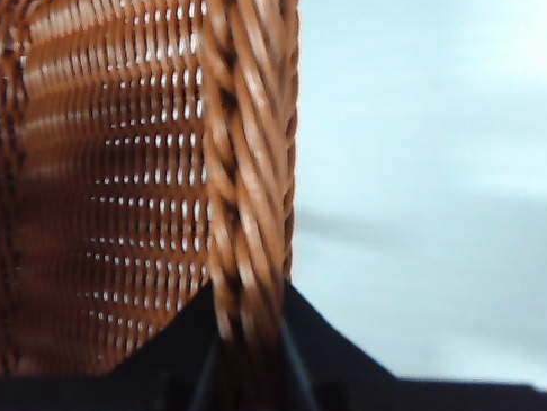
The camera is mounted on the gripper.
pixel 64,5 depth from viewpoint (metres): 0.21
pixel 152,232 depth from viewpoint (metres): 0.19
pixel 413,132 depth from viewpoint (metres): 0.28
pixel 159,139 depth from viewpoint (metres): 0.19
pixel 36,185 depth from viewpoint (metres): 0.22
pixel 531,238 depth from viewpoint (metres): 0.24
